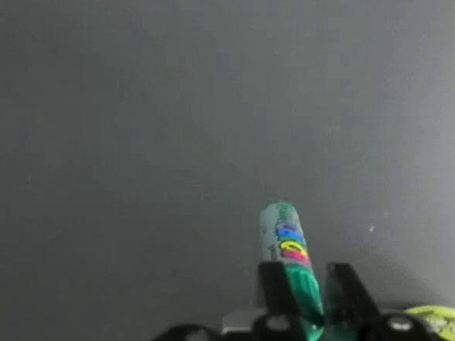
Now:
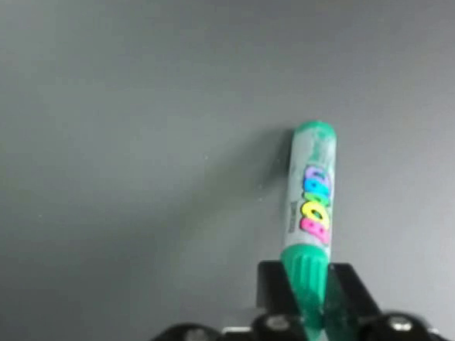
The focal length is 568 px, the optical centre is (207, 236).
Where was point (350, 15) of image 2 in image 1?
out of view
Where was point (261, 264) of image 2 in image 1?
on the gripper
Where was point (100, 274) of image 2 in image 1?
[175, 107]
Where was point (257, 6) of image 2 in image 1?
out of view
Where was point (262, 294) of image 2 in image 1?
on the gripper
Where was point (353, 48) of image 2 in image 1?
out of view
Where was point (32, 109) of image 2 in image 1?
out of view
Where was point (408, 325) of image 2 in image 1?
on the gripper
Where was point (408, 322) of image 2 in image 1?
on the gripper
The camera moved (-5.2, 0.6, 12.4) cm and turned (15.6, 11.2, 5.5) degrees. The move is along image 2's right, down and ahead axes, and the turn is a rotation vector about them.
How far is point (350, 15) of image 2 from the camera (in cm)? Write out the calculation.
In image 1: out of view, so can't triangulate
Depth by eye ≈ 27.2 cm
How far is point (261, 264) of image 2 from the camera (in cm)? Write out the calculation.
In image 1: it moves with the camera, so can't triangulate
Depth by eye ≈ 16.4 cm
